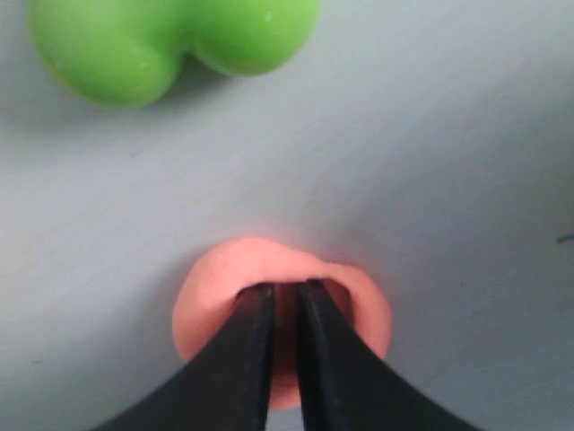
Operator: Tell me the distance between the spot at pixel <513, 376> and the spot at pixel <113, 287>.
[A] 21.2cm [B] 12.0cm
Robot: B
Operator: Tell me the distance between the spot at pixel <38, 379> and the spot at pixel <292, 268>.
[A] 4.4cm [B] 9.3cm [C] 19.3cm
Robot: B
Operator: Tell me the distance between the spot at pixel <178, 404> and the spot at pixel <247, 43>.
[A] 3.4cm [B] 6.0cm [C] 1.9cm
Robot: B
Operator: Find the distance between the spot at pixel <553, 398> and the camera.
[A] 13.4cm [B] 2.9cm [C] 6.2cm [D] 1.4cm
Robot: A
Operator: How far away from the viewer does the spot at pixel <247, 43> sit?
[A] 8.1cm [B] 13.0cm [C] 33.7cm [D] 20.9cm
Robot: A
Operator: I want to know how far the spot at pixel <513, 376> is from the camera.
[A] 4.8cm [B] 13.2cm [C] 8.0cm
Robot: B
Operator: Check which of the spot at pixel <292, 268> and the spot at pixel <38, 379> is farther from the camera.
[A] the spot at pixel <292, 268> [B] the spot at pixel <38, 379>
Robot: B
